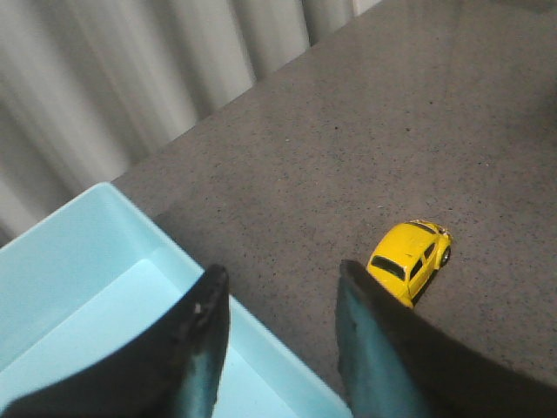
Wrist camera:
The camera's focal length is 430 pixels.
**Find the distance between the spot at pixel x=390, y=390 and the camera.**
approximately 7.2 centimeters

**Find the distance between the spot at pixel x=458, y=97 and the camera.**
approximately 55.5 centimeters

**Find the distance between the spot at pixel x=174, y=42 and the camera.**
approximately 60.4 centimeters

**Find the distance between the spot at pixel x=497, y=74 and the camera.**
approximately 57.2 centimeters

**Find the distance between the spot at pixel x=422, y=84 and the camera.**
approximately 59.5 centimeters

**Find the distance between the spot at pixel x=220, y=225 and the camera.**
approximately 47.7 centimeters

